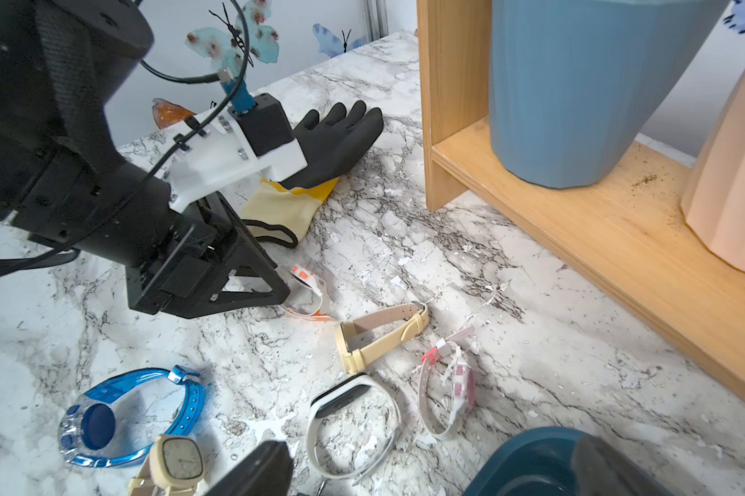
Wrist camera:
If this photo were rotated a quarter turn clockwise, which part would the beige watch at (172,466) end up in, top or bottom?
[A] top [B] bottom
A
Were the beige watch at (172,466) dragged directly toward the gripper, would it drift right or left in this view?
[A] left [B] right
B
